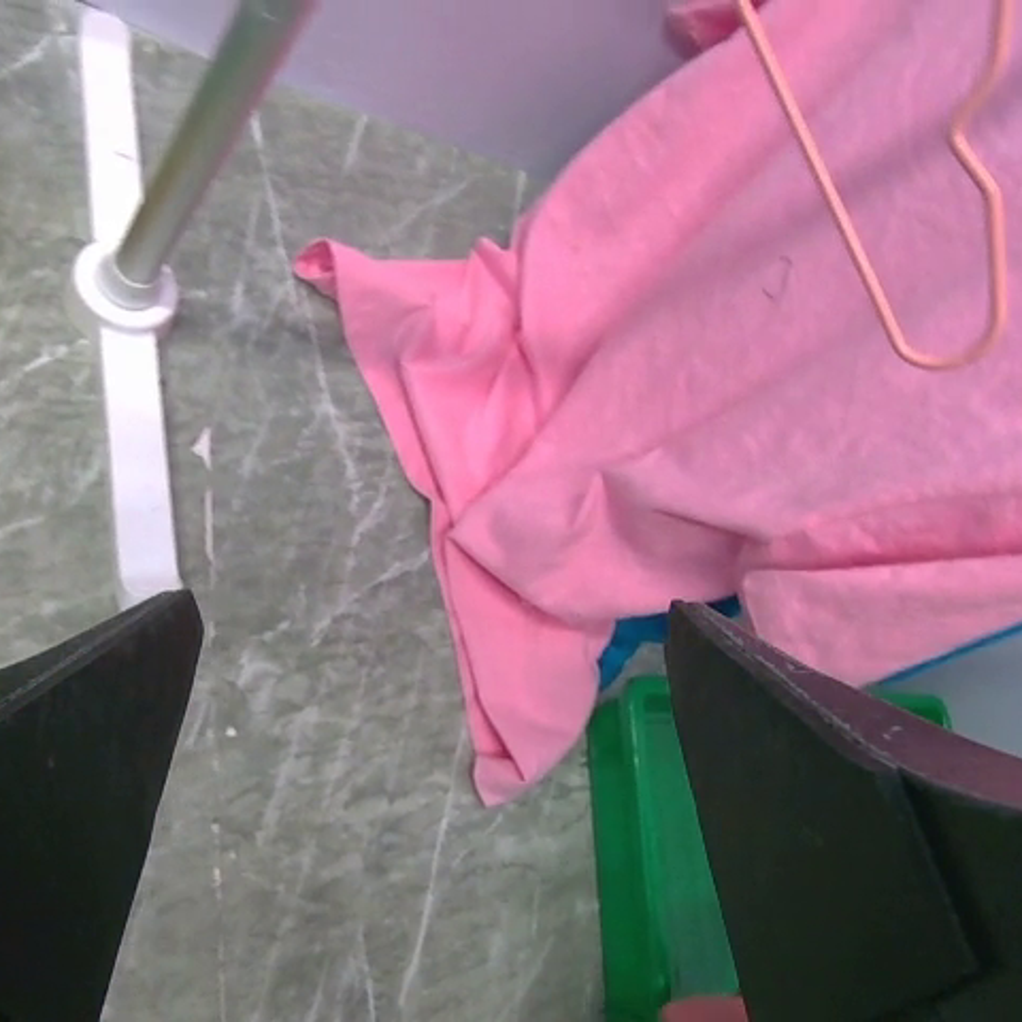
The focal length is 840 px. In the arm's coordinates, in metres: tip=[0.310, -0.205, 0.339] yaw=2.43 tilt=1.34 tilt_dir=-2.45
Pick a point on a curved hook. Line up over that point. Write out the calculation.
Curved hook: at (999, 54)
Spot straight below the gripper: (76, 771)
Gap right in the picture ≈ 0.283 m
Gap up in the picture ≈ 0.314 m
Picture right, in the arm's axes = (cos(yaw), sin(yaw)) = (cos(2.43), sin(2.43)) = (-0.757, 0.653)
Picture up, in the arm's axes = (-sin(yaw), cos(yaw)) = (-0.653, -0.757)
Move = gap right · picture right + gap up · picture up = 0.283 · (-0.757, 0.653) + 0.314 · (-0.653, -0.757) = (-0.419, -0.053) m
Target = tip + move = (0.310, -0.205) + (-0.419, -0.053) = (-0.109, -0.258) m
Length of the move = √((-0.419)² + (-0.053)²) = 0.422 m
Lined up before moving (within 0.02 m)? 0.422 ≥ 0.02, so no
